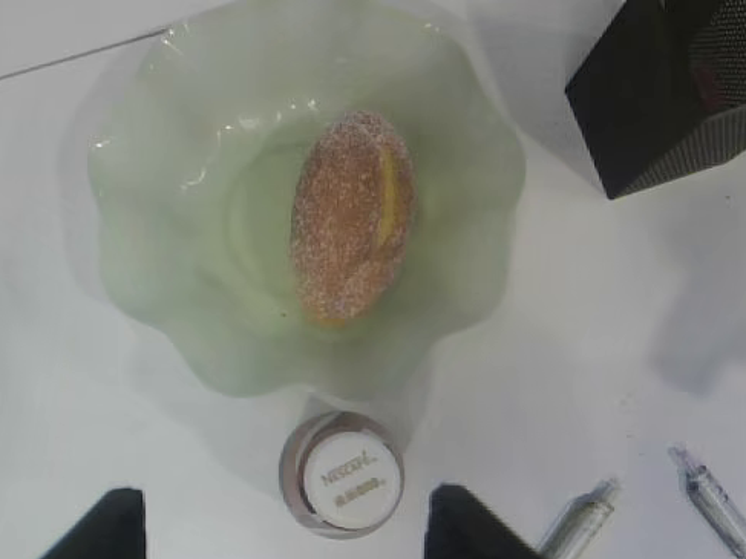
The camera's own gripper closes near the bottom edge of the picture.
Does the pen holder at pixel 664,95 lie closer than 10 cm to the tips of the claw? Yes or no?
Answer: No.
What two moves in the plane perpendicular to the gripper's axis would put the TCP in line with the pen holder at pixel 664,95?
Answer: Right 17.4 cm and up 5.3 cm.
